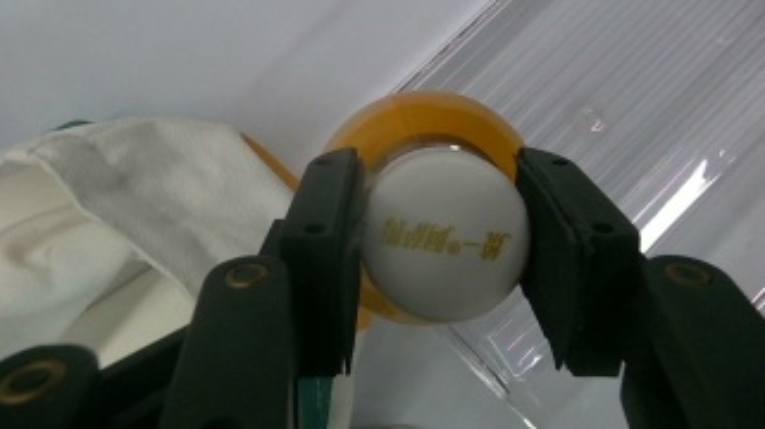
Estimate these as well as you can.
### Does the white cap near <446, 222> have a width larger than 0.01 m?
Yes.

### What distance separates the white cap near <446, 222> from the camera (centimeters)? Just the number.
9.1

